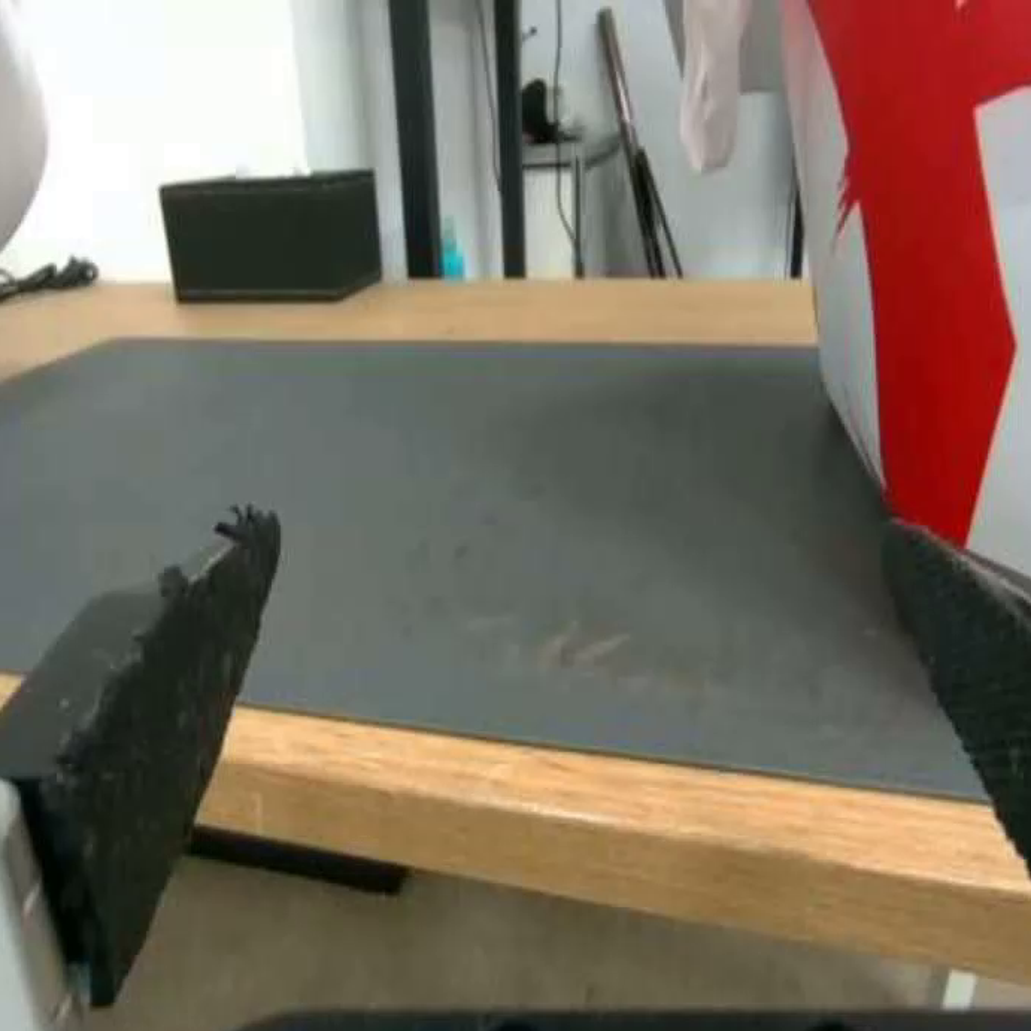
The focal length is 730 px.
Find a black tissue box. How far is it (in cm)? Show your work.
Location: (251, 240)
Edge pixels: (169, 246), (378, 233)
Span in the image = √((378 − 169)² + (246 − 233)²) = 209 px
Actual span ≈ 22.5 cm
Depth = focal length × actual span / span in the image = 730 × 22.5 / 209 = 78.6 cm
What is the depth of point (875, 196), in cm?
23.5
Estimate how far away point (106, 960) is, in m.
0.076
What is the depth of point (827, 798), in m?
0.211
